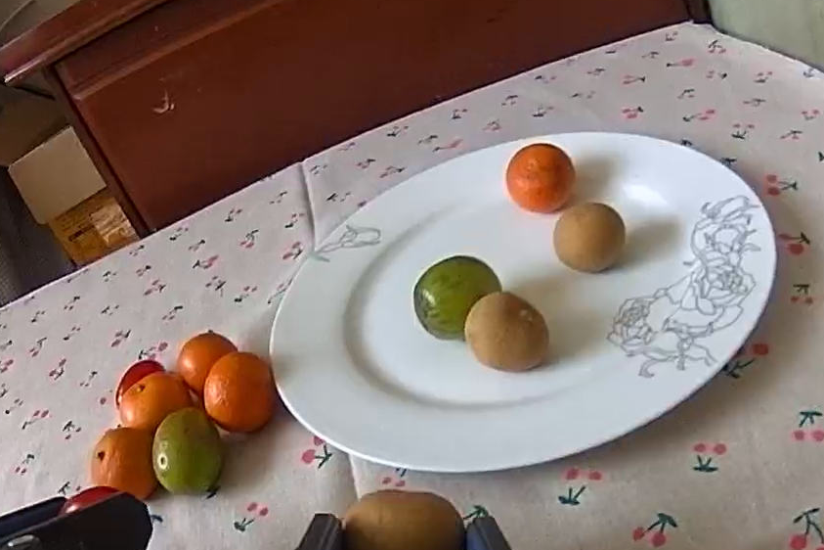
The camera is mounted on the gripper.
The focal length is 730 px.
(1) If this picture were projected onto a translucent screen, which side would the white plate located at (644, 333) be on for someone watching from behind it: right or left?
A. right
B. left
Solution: B. left
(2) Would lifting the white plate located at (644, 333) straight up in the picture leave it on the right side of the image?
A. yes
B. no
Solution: A. yes
